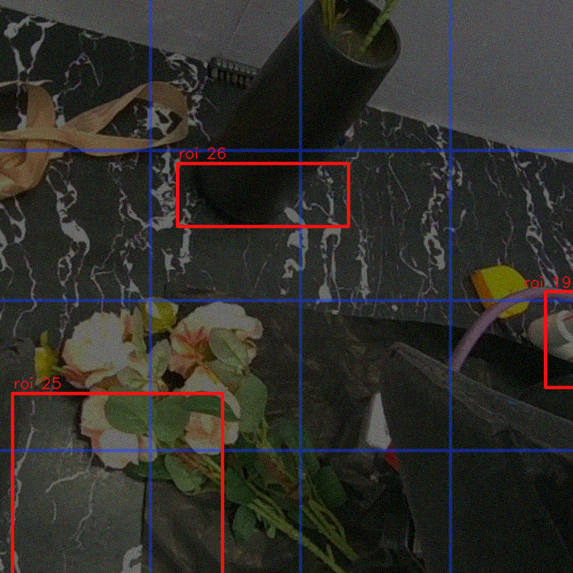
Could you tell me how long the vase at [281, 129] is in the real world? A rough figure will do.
I'd guess 22 cm.

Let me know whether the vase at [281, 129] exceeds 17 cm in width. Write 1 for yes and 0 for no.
0

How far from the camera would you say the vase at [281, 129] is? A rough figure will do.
I'd estimate 46 cm.

